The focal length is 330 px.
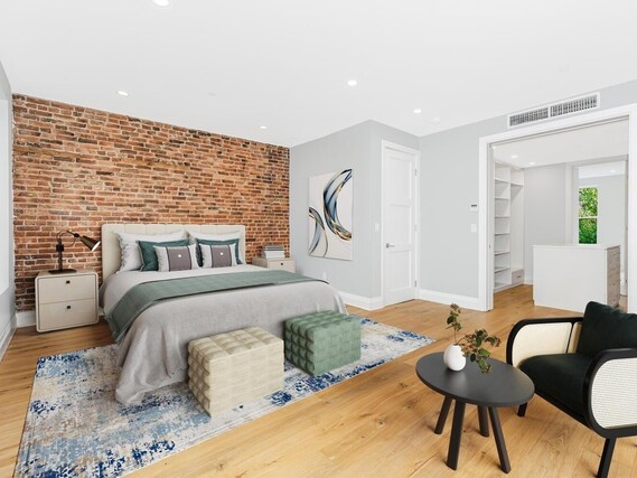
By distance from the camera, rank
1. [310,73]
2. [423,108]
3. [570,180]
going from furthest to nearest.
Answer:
[570,180]
[423,108]
[310,73]

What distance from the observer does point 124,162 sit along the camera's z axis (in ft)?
14.3

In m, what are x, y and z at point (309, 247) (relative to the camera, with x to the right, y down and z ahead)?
(-0.14, 0.15, 5.46)

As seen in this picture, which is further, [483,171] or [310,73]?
[483,171]

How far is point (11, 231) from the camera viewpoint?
3.62 meters

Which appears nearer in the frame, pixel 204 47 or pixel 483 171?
pixel 204 47

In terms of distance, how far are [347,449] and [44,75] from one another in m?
4.11

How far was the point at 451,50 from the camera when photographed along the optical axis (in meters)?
2.64

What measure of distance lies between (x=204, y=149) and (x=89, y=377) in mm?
3403

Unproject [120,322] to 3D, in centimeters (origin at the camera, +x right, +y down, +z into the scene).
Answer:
(-162, 69, 277)

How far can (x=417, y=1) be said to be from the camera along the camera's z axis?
2093mm

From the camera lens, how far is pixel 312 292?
10.0ft

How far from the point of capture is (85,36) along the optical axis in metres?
2.56

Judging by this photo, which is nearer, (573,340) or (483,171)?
(573,340)

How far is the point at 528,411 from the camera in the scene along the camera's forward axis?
6.50 feet

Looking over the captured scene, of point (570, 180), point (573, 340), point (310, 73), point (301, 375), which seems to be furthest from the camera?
point (570, 180)

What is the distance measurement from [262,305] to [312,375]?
2.27 ft

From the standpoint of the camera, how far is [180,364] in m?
2.35

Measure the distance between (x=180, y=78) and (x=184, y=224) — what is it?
84.5 inches

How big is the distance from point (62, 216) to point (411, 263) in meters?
4.58

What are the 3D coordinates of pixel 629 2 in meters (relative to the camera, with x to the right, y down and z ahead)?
(2.02, -1.53, 2.04)

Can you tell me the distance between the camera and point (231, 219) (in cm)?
528

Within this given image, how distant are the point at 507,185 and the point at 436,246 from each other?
8.18 ft
